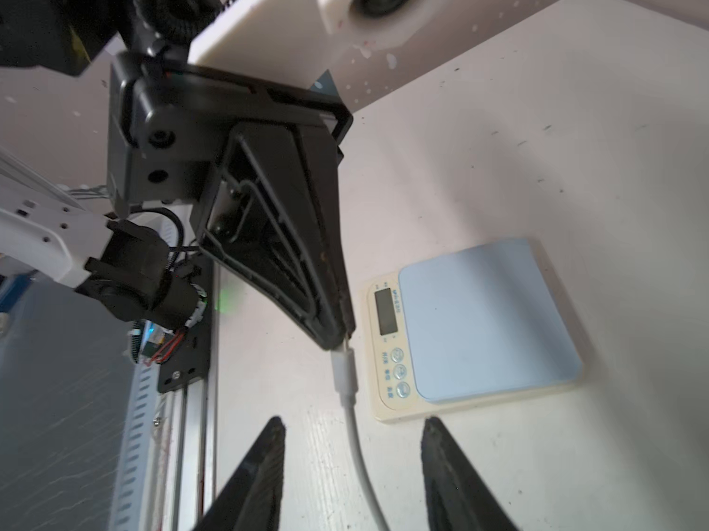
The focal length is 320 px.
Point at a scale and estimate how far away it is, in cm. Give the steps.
Position in the image: (469, 338)
Endpoints: (369, 349), (556, 308)
Size in pixels = sqrt((556 - 369)^2 + (349 - 308)^2) = 191 px
True size: about 16.6 cm
Depth = focal length * true size / size in pixels = 320 * 16.6 / 191 = 27.8 cm
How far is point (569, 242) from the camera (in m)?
0.317
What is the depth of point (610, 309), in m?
0.274
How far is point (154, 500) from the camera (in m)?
0.333
